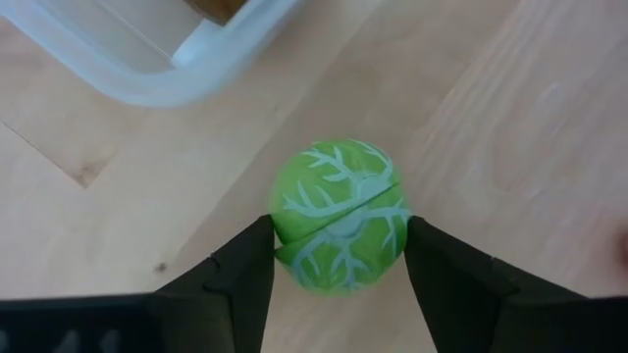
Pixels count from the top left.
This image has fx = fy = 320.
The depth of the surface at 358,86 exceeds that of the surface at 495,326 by 3.0 inches.
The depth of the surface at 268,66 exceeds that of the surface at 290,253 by 1.7 inches.
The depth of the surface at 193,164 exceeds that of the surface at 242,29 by 1.8 inches.
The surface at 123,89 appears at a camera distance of 3.2 inches.
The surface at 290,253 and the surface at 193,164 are 2.6 inches apart.
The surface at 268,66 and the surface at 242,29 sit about 1.9 inches from each other.
